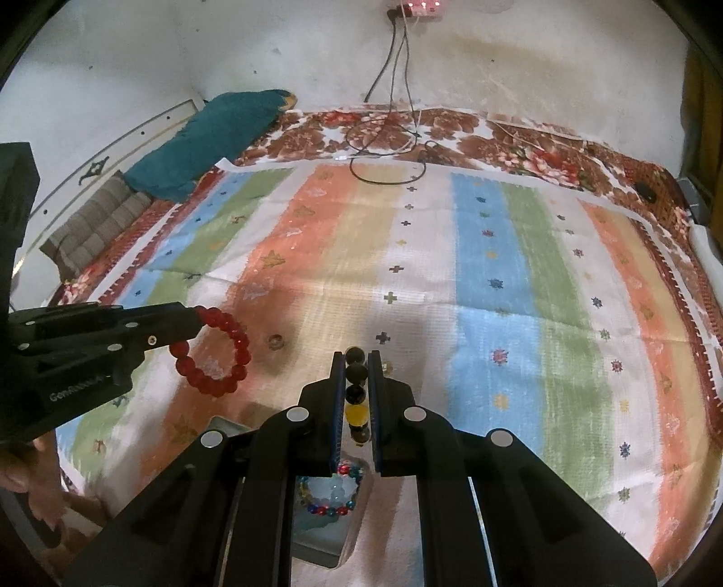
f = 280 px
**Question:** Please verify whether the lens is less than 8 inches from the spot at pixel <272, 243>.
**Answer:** No

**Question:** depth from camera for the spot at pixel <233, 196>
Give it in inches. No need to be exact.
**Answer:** 23

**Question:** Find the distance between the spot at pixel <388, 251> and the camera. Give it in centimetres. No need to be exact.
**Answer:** 41

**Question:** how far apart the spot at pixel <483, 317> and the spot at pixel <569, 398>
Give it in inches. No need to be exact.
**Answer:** 6

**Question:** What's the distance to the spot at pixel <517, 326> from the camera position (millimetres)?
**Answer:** 305

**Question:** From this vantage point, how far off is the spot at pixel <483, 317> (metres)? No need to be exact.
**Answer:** 0.32

